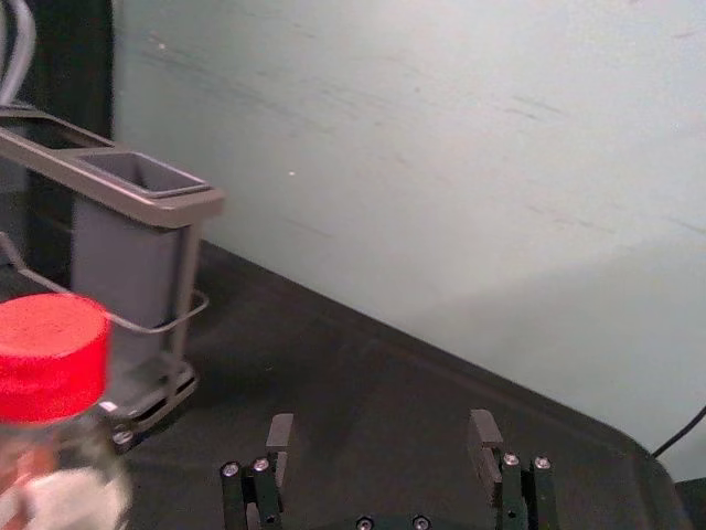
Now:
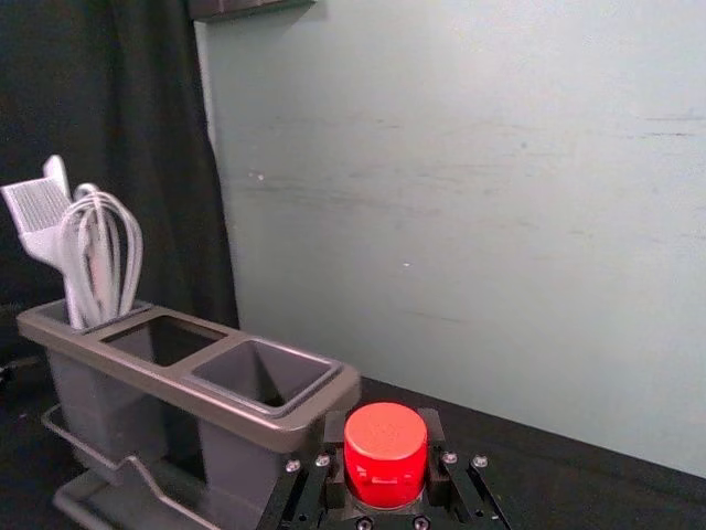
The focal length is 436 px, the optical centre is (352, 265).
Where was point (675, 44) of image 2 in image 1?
[547, 40]
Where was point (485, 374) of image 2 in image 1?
[338, 286]
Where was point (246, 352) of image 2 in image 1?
[128, 160]
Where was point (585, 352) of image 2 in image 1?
[421, 280]
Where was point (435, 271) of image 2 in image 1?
[316, 185]
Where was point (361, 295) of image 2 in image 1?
[242, 193]
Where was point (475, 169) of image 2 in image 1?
[372, 99]
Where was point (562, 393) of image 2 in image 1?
[395, 311]
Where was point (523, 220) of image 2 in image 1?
[400, 156]
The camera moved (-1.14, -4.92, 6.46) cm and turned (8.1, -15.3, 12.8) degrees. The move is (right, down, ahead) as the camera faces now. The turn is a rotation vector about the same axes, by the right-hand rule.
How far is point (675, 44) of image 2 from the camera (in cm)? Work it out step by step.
Same point in image 1: (547, 40)
Lens distortion: small
With the camera's turn undone = (547, 40) rotated by (-8.1, 15.3, -12.8) degrees = (630, 33)
Shift in x = 630 - 675 = -45 px
Pixels from centre = 630 - 352 = 278 px
Depth = (focal length * move right - pixels from centre * move ahead) / shift = (436 * (-1.14) - 278 * 6.46) / (-45) = (-497.04 - 1795.88) / (-45) = -2292.92 / (-45) = 51.0 cm
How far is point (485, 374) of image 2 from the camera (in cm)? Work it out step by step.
Same point in image 1: (338, 286)
Lens distortion: small
With the camera's turn undone = (338, 286) rotated by (-8.1, 15.3, -12.8) degrees = (469, 339)
Shift in y = 339 - 374 = -35 px
Pixels from centre = 339 - 265 = 74 px
Depth = (focal length * move down - pixels from centre * move ahead) / shift = (436 * (-4.92) - 74 * 6.46) / (-35) = (-2145.12 - 478.04) / (-35) = -2623.16 / (-35) = 74.9 cm
